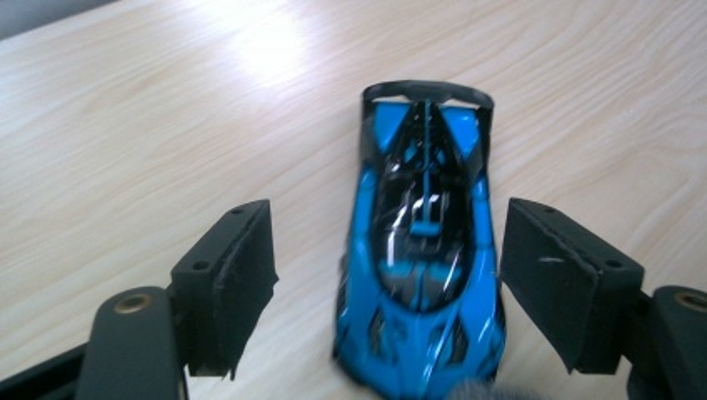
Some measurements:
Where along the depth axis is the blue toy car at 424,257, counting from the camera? roughly 151mm
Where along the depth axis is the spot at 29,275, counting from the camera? roughly 175mm
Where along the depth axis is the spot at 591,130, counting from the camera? roughly 217mm
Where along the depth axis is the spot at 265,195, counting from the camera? roughly 197mm
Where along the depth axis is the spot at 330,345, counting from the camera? roughly 158mm
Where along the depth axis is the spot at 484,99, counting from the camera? roughly 193mm
